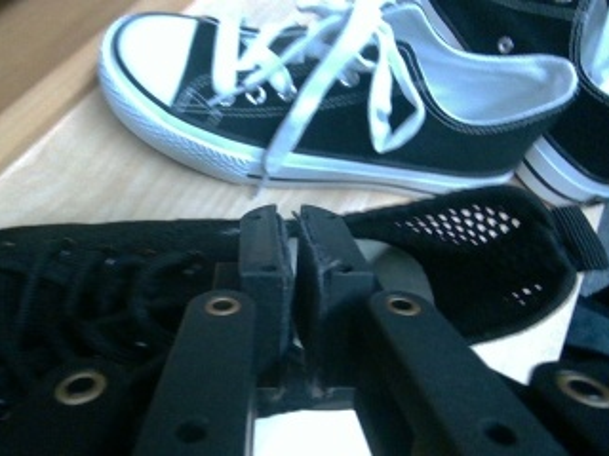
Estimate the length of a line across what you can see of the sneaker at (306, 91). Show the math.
Real size ≈ 24.4 cm
Edge pixels: (102, 82), (566, 104)
Size in pixels = √((566 - 102)² + (104 - 82)²) = 465 px
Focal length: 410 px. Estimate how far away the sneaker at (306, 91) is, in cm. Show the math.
Depth = focal length · real size / size in pixels = 410 · 24.4 / 465 = 21.5 cm
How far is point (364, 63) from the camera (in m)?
0.192
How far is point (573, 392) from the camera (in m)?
0.056
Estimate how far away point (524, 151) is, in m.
0.231
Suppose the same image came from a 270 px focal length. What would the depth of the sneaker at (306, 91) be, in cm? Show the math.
Depth = focal length · real size / size in pixels = 270 · 24.4 / 465 = 14.2 cm
